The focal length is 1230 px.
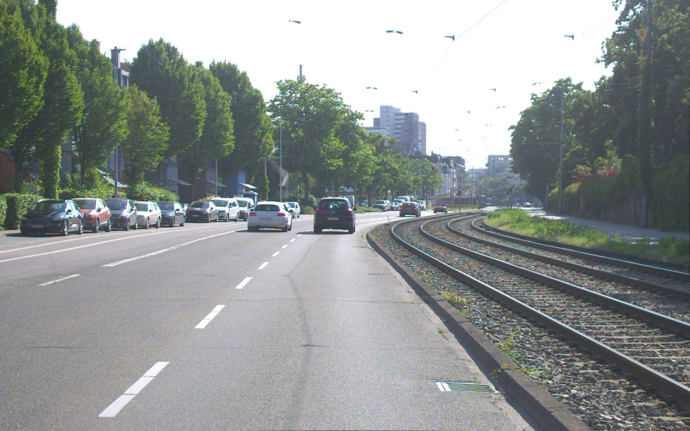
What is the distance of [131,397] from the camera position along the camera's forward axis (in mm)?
9542

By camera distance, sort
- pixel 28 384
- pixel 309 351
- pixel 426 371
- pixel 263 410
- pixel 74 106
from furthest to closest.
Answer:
pixel 74 106 > pixel 309 351 > pixel 426 371 > pixel 28 384 > pixel 263 410

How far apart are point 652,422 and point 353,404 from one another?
2205 mm

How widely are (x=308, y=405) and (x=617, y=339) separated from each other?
21.5ft

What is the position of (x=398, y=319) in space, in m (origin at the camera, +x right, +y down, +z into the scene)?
(0.73, 1.41, 16.12)

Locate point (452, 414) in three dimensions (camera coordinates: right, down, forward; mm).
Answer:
(802, 1473, 8969)

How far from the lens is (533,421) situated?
8918mm

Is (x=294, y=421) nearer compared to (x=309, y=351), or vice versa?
(x=294, y=421)

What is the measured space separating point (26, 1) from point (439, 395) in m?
47.8

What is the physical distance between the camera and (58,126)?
59296 mm

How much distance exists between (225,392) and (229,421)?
4.65ft

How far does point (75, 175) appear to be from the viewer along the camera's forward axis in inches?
3020

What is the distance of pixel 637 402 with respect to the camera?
32.3 feet

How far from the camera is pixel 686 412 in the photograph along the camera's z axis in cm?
940

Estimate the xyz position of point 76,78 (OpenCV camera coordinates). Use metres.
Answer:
(-12.71, -6.27, 58.77)

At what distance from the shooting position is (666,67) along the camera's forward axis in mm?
71838

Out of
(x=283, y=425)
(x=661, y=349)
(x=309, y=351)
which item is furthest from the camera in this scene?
(x=661, y=349)

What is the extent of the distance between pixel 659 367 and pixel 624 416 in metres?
3.31

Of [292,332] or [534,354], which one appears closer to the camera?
[534,354]

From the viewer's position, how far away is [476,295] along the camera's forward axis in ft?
68.5

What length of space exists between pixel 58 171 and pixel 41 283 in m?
42.1

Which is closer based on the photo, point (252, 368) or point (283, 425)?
point (283, 425)

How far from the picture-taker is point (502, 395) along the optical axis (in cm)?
1011
